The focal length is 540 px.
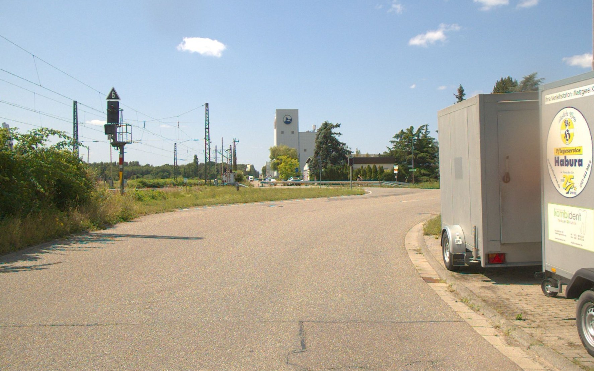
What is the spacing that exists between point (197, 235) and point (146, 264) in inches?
158

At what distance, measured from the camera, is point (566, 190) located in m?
5.36

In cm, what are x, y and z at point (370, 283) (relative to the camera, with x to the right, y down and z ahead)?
(107, 136, 782)

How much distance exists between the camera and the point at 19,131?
1203cm

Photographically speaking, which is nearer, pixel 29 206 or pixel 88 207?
pixel 29 206

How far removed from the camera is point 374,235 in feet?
44.8

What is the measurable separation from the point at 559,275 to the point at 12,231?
31.6 feet

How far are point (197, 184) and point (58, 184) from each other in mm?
55519

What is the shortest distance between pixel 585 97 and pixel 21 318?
19.4ft

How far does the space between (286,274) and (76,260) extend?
3905 mm

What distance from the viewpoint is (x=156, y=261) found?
9.40 metres

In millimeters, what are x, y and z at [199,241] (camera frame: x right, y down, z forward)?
(-2194, 1202, 12133)

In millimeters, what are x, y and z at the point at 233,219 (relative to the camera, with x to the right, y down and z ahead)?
(-2092, 1062, 17778)

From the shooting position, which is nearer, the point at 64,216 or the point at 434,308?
the point at 434,308

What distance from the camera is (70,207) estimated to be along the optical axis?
14.9 metres

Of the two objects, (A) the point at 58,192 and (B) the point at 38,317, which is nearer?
(B) the point at 38,317

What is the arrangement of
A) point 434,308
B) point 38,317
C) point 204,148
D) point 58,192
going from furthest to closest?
point 204,148
point 58,192
point 434,308
point 38,317

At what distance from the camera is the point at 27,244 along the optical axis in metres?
10.7

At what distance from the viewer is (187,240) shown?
12265mm

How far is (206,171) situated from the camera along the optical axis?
73972 mm

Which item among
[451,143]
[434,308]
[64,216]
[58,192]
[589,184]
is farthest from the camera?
[58,192]

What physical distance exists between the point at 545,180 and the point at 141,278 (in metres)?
5.76

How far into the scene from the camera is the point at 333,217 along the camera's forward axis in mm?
19131
